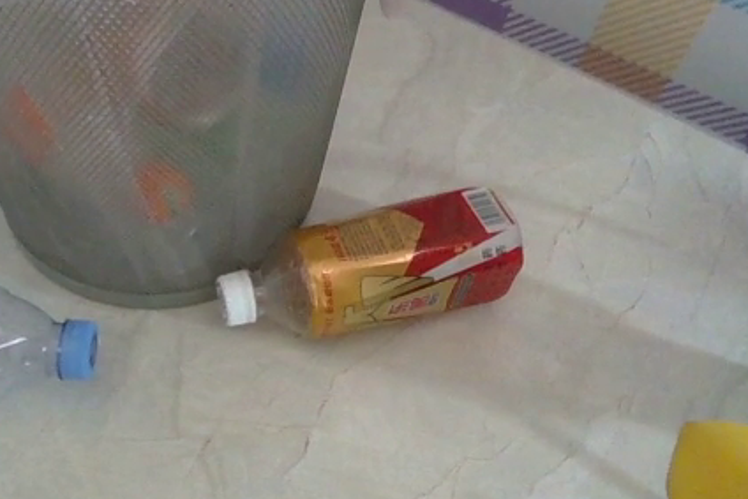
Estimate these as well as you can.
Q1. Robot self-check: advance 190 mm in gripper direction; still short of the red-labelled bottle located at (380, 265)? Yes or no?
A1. yes

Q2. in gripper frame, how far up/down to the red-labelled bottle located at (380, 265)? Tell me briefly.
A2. Shift 133 mm down.

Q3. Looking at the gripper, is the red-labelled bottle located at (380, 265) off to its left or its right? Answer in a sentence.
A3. To reach the red-labelled bottle located at (380, 265), the hand has to go right.

